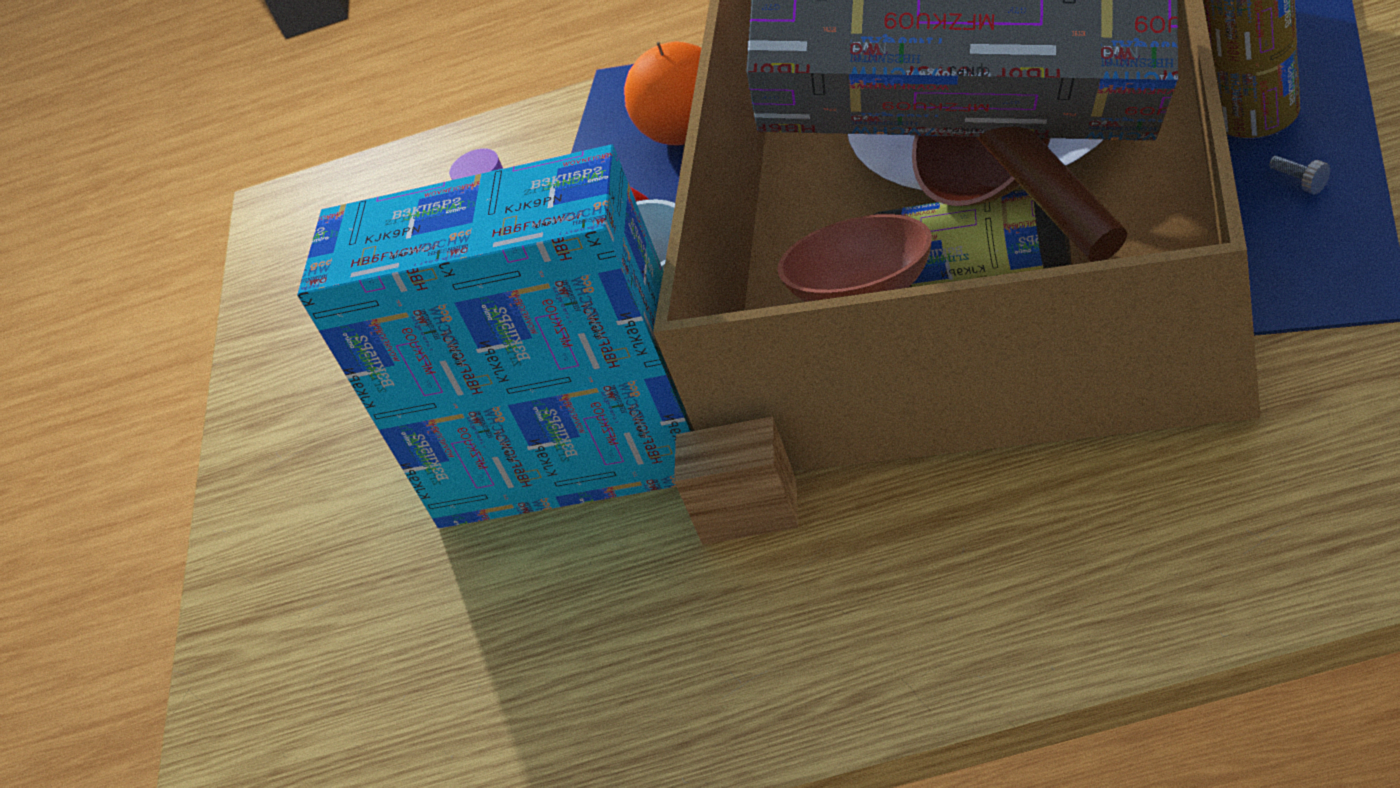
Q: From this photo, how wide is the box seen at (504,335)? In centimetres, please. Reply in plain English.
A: Close to 17.3 cm.
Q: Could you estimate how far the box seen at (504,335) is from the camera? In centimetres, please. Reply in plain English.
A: I'd say 91.3 cm.
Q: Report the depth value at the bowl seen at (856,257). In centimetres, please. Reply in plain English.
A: The depth is 100.7 cm.
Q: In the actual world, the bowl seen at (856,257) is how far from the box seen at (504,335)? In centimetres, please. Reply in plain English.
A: approx 22.2 cm
